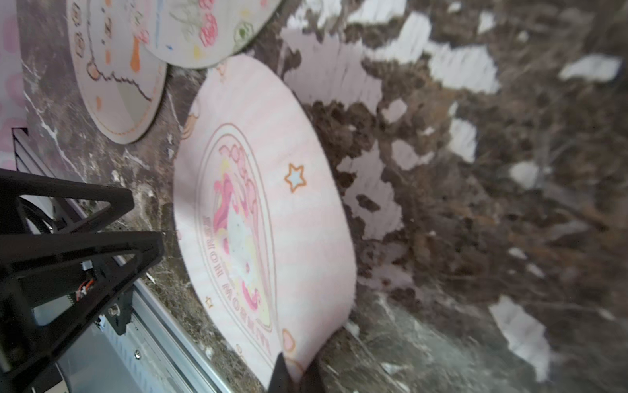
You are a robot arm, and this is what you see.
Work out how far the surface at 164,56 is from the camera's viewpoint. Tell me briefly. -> Looks like 6.6in.
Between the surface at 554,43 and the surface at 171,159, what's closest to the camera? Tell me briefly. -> The surface at 554,43, it seems.
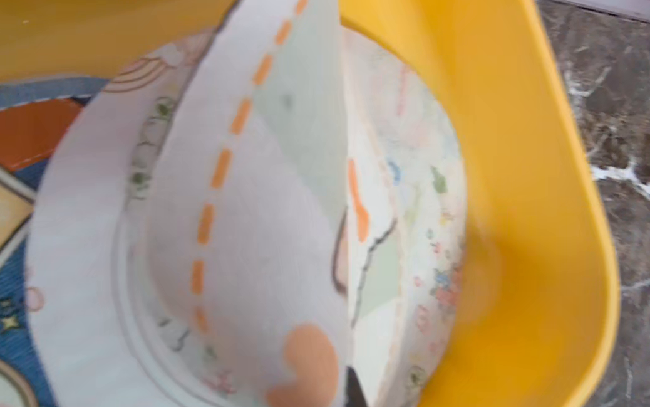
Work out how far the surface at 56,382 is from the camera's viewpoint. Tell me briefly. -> Looks like 5.9in.
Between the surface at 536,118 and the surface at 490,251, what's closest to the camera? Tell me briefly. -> The surface at 536,118, it seems.
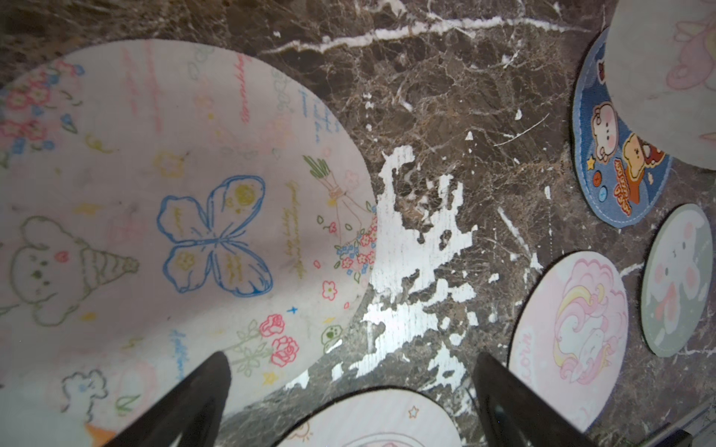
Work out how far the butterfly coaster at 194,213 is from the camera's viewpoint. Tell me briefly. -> Looks like 4.7in.
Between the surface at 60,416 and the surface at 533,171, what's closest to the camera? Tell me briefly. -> The surface at 60,416, it seems.
